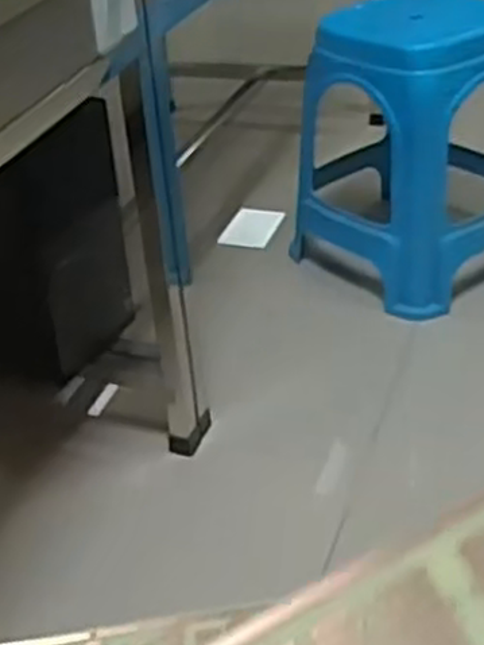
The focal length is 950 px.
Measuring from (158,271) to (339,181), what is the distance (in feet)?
2.518

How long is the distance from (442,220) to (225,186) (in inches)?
34.84

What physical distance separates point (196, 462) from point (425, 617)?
108.1cm

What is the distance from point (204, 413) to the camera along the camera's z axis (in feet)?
4.592

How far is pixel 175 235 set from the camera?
4.042 feet

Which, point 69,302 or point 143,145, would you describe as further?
point 69,302

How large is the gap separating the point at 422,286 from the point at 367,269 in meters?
0.116

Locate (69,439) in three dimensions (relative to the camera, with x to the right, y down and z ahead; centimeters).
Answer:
(-25.3, 17.0, 139.1)

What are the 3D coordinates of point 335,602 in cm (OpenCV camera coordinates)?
(3.0, 9.2, 32.6)

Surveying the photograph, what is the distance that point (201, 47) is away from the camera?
2.323m

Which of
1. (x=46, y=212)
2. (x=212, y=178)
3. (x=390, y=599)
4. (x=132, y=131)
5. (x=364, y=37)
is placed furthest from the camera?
(x=212, y=178)

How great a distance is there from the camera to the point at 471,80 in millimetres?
1463

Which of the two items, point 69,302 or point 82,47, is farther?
point 69,302

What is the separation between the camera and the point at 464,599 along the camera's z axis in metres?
0.310

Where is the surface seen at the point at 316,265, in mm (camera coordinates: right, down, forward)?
(139, -109, 1799)

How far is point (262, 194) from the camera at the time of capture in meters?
2.463

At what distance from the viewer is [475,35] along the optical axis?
1.506m

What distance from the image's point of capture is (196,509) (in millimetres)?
1317

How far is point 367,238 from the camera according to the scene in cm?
165.6

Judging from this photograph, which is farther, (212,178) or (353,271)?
(212,178)

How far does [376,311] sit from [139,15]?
2.688 feet

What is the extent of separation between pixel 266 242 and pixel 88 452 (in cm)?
118.3

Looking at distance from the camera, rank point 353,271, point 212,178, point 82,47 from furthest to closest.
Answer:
point 212,178 → point 353,271 → point 82,47
